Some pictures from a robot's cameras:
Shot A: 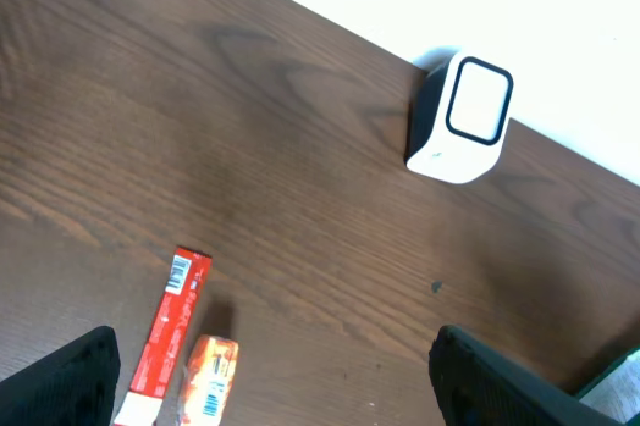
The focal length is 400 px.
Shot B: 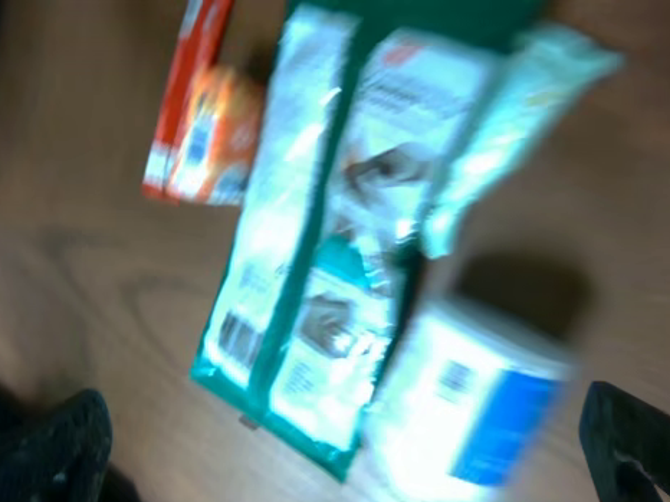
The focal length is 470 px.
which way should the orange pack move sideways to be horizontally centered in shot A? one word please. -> Right
